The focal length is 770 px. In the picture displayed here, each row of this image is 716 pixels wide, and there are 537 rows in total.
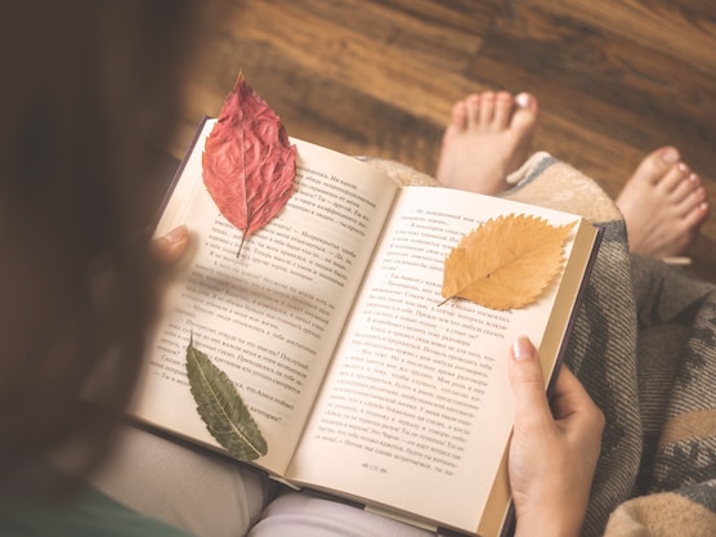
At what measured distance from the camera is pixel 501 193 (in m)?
1.06

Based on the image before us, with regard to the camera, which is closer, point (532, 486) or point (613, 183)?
point (532, 486)

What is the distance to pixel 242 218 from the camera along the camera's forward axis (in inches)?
28.7

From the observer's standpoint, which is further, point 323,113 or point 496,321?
point 323,113

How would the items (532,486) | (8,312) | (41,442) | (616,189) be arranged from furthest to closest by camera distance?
(616,189)
(532,486)
(41,442)
(8,312)

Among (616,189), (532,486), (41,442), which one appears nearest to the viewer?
(41,442)

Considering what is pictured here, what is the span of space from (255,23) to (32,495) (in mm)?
883

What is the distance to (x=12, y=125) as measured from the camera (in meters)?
0.33

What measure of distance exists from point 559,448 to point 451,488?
10 centimetres

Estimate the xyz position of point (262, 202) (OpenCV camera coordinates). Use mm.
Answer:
(-91, -62, 729)

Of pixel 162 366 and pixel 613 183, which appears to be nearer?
pixel 162 366

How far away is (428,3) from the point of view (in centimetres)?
121

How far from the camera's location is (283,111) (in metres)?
1.18

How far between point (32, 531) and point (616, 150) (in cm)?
98

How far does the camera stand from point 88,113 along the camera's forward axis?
341 millimetres

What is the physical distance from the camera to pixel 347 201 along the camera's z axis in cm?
74

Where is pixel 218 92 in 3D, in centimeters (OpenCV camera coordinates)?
(-21, -27, 117)

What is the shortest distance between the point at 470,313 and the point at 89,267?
38 cm

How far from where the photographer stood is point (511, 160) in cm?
113

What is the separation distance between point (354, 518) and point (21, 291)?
0.39m

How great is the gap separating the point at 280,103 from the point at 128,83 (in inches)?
33.9

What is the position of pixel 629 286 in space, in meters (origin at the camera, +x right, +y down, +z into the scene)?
(0.29, 0.02, 0.83)

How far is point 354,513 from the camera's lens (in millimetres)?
687
